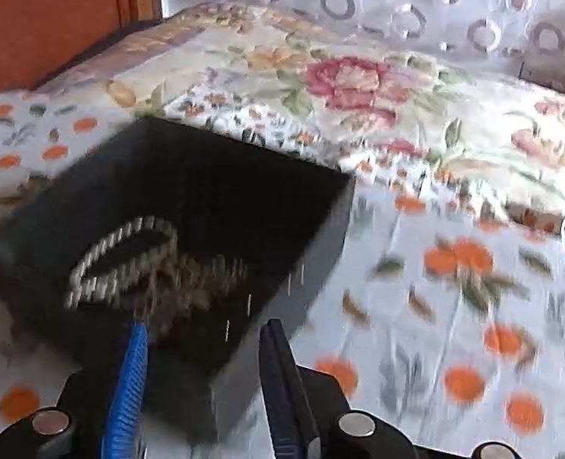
Checking the point at (x=170, y=436) against the point at (x=75, y=196), the farther from the camera turns out to be the point at (x=75, y=196).
The estimated depth of the point at (x=37, y=107) from the camera is 37.9 cm.
As far as I can tell, the point at (x=223, y=77) is 103.5 cm from the camera.
The camera's distance to the point at (x=396, y=53) comes out to 121.3 cm.
Checking the point at (x=36, y=203) against the point at (x=553, y=26), the one with less depth is the point at (x=36, y=203).
